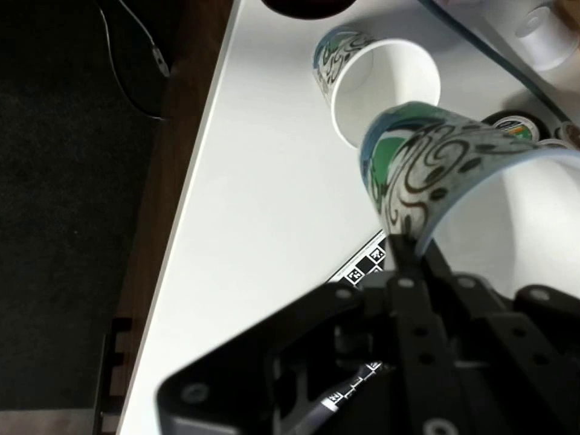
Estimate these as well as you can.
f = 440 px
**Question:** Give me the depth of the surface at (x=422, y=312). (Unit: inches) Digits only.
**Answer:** 4.2

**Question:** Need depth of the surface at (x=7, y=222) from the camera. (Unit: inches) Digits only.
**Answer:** 52.1

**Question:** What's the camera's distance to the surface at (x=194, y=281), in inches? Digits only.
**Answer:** 20.7

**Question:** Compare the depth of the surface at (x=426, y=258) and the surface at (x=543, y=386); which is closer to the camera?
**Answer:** surface at (x=543, y=386)

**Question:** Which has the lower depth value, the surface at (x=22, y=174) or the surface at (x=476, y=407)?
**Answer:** surface at (x=476, y=407)

